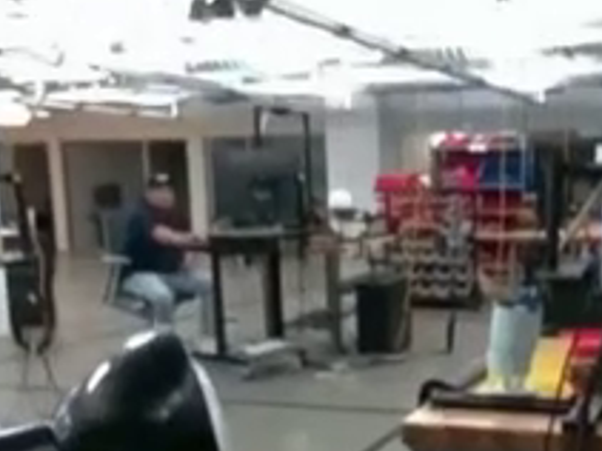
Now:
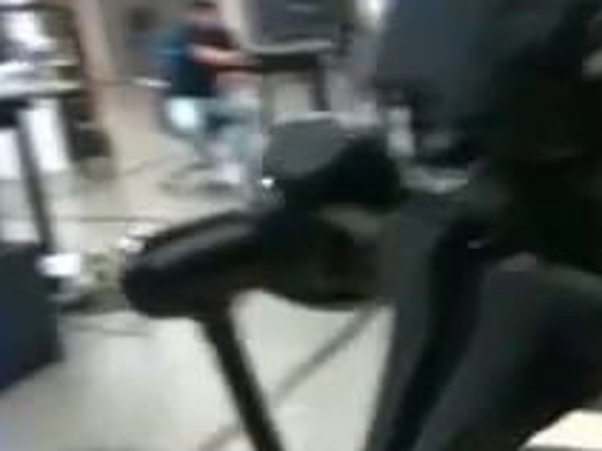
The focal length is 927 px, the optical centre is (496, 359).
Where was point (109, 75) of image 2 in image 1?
[66, 247]
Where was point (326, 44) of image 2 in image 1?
[282, 230]
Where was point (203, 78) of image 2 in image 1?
[165, 255]
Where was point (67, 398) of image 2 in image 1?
out of view
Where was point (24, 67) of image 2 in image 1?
out of view
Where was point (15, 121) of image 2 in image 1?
out of view
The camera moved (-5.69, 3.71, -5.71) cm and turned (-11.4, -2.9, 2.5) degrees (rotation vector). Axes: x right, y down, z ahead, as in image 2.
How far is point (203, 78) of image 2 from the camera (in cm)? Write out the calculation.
Same point in image 1: (165, 255)
Lens distortion: small
With the camera's turn undone = (165, 255) rotated by (11.4, 2.9, -2.5) degrees = (196, 79)
Parallax in x = 196 - 203 = -7 px, too small to triangulate
Depth by eye ≈ 543.8 cm
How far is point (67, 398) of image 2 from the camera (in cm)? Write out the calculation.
Same point in image 1: out of view, so can't triangulate
Depth by eye ≈ 344.9 cm
